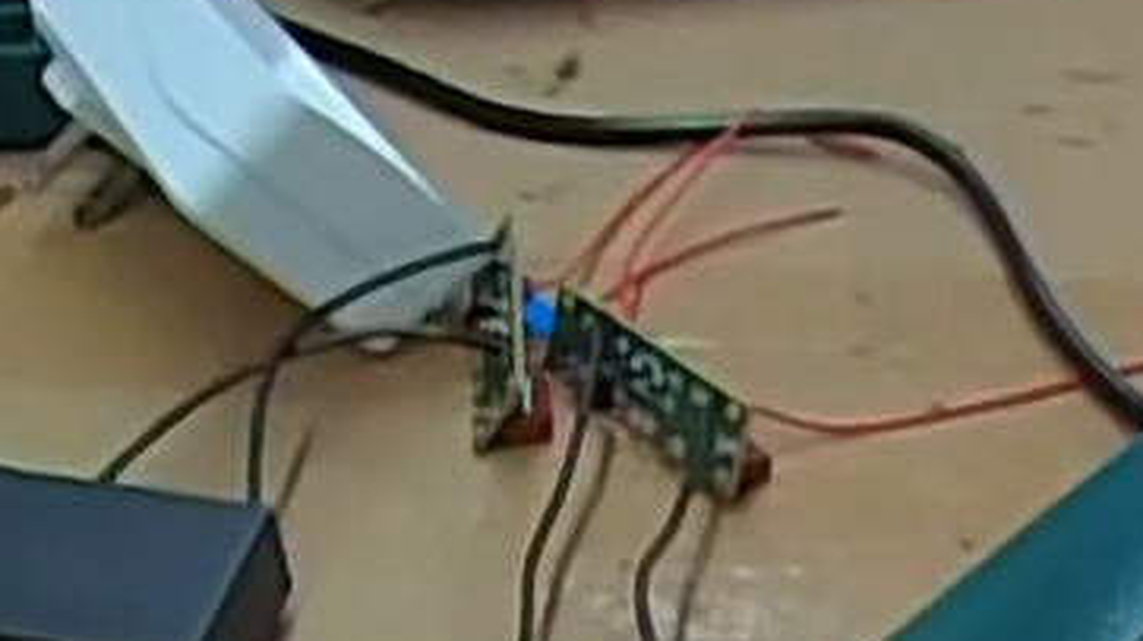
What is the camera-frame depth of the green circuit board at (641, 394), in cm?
35.3
